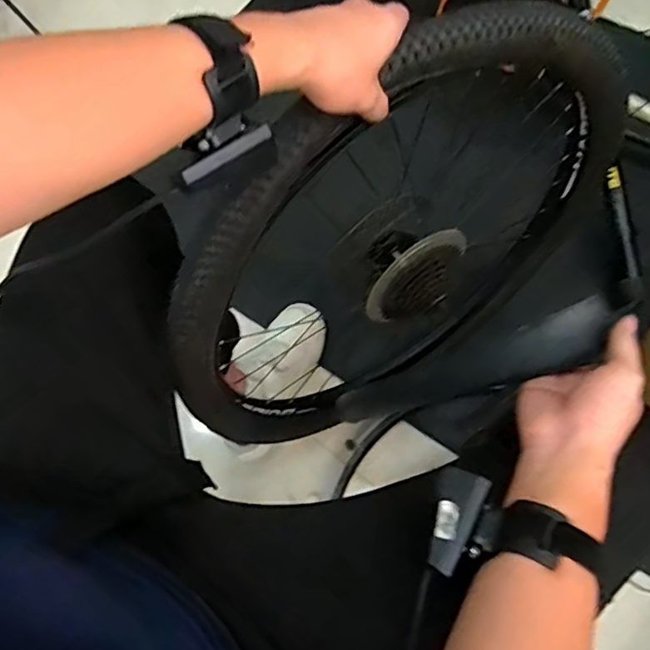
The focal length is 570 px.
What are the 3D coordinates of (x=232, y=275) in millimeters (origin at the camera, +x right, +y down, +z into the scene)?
(-82, -44, 511)

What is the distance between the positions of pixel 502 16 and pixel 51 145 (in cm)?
37.9

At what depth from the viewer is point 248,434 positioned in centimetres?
78.4

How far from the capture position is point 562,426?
39.5cm

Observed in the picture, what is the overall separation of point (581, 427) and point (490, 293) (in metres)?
0.583

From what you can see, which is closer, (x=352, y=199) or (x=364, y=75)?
(x=364, y=75)

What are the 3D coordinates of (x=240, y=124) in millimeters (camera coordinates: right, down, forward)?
(-54, -129, 366)

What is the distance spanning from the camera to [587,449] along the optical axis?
1.231ft

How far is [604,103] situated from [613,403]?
468 millimetres

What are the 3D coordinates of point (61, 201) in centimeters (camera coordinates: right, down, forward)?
(-13.2, -6.2, 28.6)

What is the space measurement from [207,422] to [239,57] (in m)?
0.498

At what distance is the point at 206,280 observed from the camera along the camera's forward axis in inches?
19.54

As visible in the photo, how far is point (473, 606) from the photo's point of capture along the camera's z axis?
0.339 metres

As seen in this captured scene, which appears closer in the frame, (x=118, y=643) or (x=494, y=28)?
(x=118, y=643)

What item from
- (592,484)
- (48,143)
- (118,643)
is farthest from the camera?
(592,484)

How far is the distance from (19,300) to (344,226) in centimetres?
55.2

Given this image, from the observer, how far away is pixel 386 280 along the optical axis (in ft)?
2.237

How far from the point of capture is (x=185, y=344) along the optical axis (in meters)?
0.535

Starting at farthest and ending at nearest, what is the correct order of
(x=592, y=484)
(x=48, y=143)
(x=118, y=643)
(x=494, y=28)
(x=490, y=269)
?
(x=490, y=269), (x=494, y=28), (x=592, y=484), (x=118, y=643), (x=48, y=143)

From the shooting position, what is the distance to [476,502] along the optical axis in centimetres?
37.4

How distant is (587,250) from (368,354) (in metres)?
0.399

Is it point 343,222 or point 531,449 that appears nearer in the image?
point 531,449

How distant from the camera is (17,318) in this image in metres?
0.568
